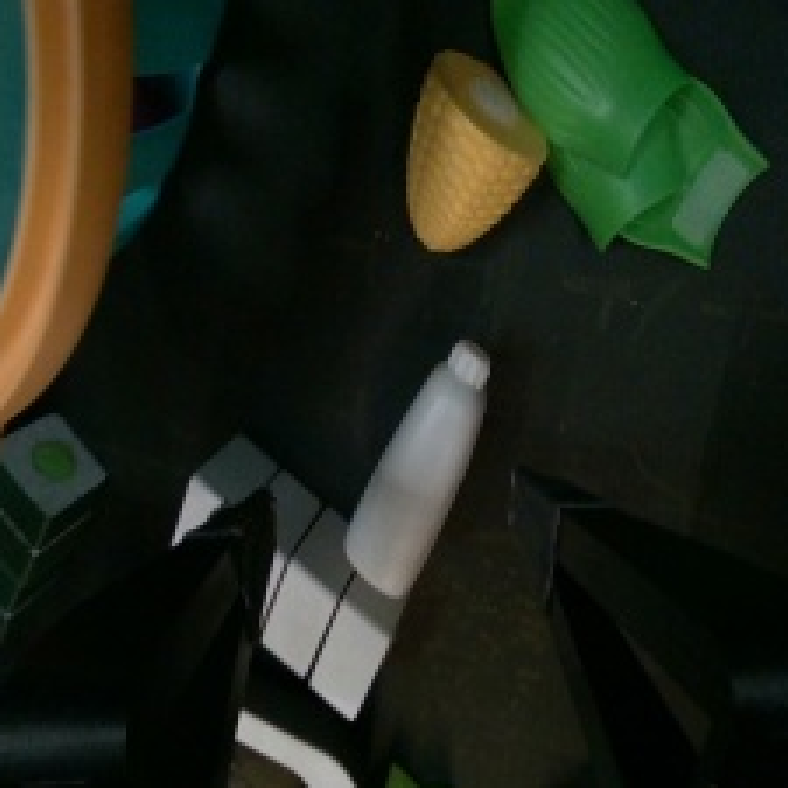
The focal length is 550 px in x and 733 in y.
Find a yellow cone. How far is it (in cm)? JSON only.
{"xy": [467, 152], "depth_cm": 15.0}
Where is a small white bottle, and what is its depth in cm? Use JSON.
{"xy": [418, 467], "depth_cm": 17.6}
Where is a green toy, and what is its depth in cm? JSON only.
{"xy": [628, 117], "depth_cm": 14.9}
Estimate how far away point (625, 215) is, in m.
0.160
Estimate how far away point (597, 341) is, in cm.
18.8
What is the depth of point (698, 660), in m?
0.079
